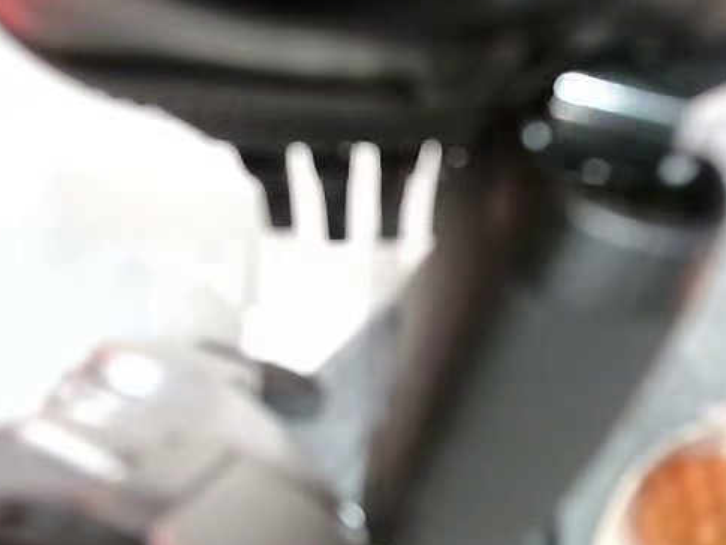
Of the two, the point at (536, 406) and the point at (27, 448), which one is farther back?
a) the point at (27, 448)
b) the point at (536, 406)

a

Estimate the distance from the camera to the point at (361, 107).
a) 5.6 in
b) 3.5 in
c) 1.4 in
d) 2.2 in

d

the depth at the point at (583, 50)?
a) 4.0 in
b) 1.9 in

b

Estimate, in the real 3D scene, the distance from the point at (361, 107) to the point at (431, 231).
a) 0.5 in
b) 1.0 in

b

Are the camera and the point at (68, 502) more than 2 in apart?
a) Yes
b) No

a

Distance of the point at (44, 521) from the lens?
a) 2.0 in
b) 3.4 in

b

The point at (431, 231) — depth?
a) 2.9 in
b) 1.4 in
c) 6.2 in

a

